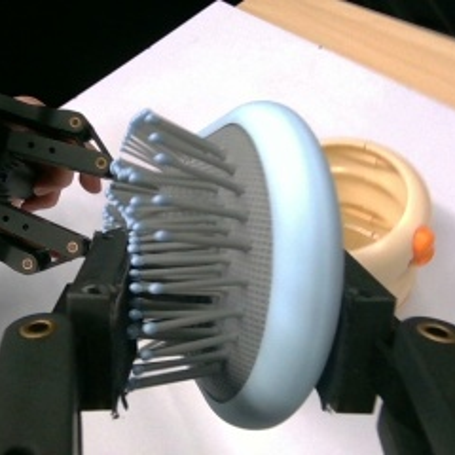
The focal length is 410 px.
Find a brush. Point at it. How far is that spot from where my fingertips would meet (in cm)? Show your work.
Where the fingertips would meet: at (202, 251), depth ≈ 11.2 cm
Brush: at (222, 200), depth ≈ 8.8 cm
Ahead = object depth − fingertip depth = 8.8 − 11.2 = -2.4 cm
Right of the fingertips ≈ 0.2 cm
Down from the fingertips ≈ -1.2 cm
Distance = √(ahead² + right² + down²) = √((-2.4)² + 0.2² + (-1.2)²) = 2.7 cm
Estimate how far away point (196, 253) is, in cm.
8.5
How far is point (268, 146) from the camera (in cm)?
8.1
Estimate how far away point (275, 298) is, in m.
0.073
